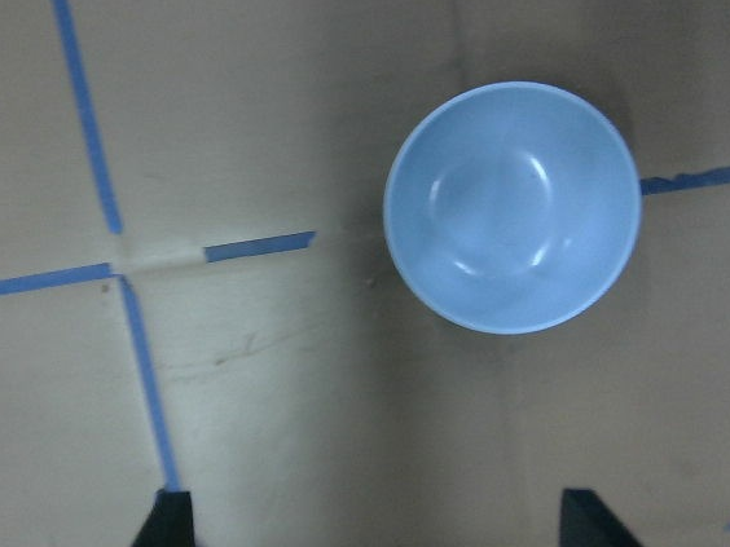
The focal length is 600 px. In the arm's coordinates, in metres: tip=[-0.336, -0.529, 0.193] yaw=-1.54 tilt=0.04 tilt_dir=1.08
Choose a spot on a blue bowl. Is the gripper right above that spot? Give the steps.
Blue bowl: at (513, 194)
Going straight down, the gripper lands at: (369, 347)
Error right in the image ~ 0.080 m
Error up in the image ~ 0.088 m
Image right, in the arm's axes = (cos(yaw), sin(yaw)) = (cos(-1.54), sin(-1.54)) = (0.031, -1.000)
Image up, in the arm's axes = (-sin(yaw), cos(yaw)) = (1.000, 0.031)
Move = error right * image right + error up * image up = 0.080 * (0.031, -1.000) + 0.088 * (1.000, 0.031) = (0.090, -0.077) m
New position = tip + move = (-0.336, -0.529) + (0.090, -0.077) = (-0.246, -0.606) m
Length of the move = sqrt(0.090**2 + (-0.077)**2) = 0.118 m
Lined up (within 0.02 m)? 0.118 >= 0.02, so no
